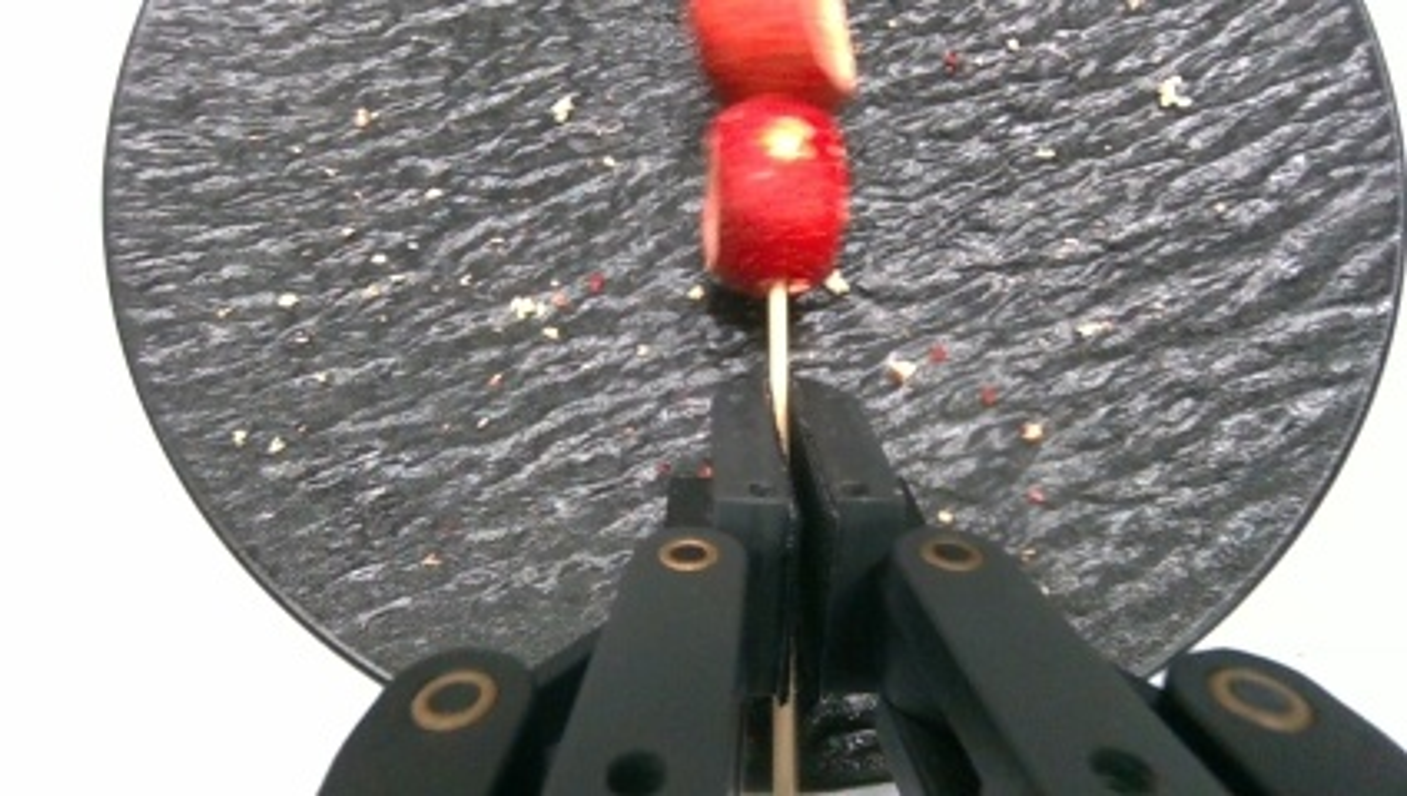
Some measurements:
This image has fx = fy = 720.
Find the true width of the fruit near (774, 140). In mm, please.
22 mm.
